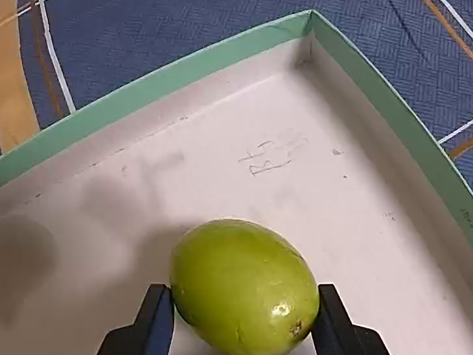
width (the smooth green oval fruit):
4 cm
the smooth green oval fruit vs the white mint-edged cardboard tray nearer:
the smooth green oval fruit
